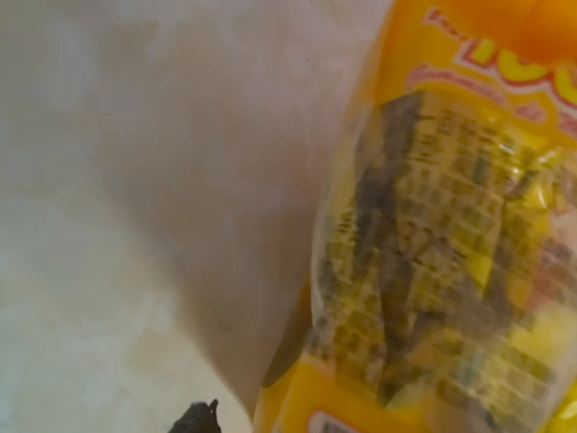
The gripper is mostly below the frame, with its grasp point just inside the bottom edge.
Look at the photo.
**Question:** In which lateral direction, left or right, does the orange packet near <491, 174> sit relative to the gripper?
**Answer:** Right.

